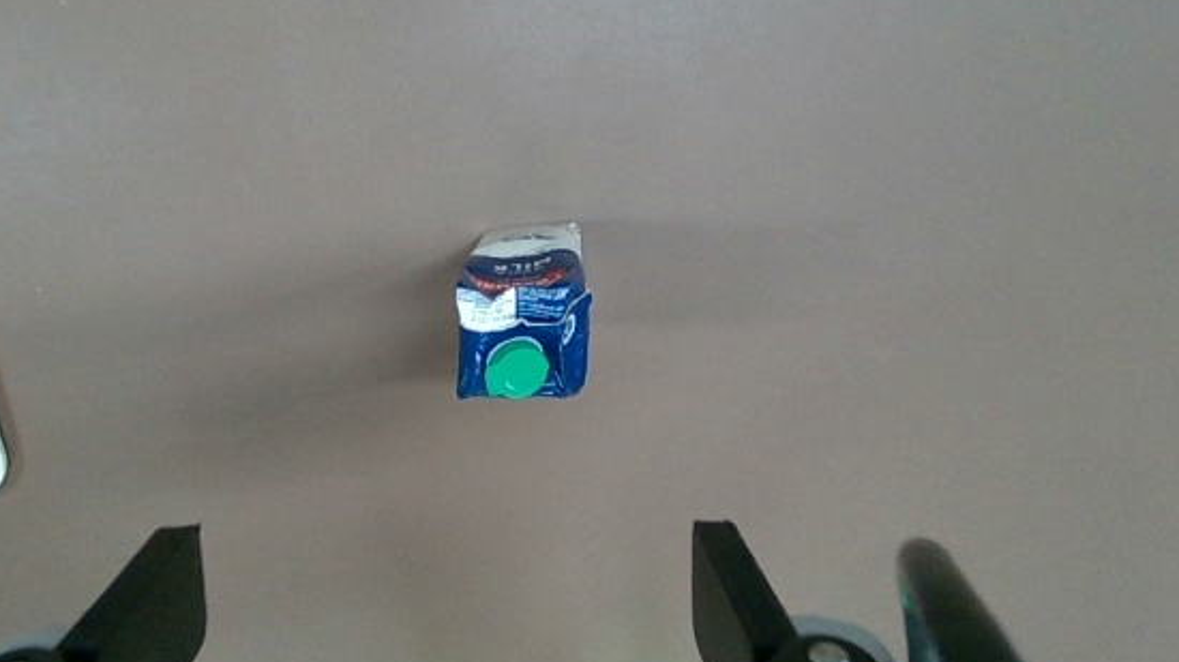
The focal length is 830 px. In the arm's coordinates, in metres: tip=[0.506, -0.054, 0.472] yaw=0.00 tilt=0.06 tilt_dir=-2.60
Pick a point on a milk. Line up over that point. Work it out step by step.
Milk: pixel (524, 318)
Spot straight below the gripper: (514, 221)
Error right in the image ≈ 0.010 m
Error up in the image ≈ -0.026 m
Image right, in the arm's axes = (cos(yaw), sin(yaw)) = (cos(0.00), sin(0.00)) = (1.000, 0.000)
Image up, in the arm's axes = (-sin(yaw), cos(yaw)) = (0.000, 1.000)
Move = error right · image right + error up · image up = 0.010 · (1.000, 0.000) + (-0.026) · (0.000, 1.000) = (0.010, -0.026) m
Goal = tip + move = (0.506, -0.054) + (0.010, -0.026) = (0.516, -0.080) m
Length of the move = √(0.010² + (-0.026)²) = 0.028 m
Already lined up (within 0.02 m)? 0.028 ≥ 0.02, so no
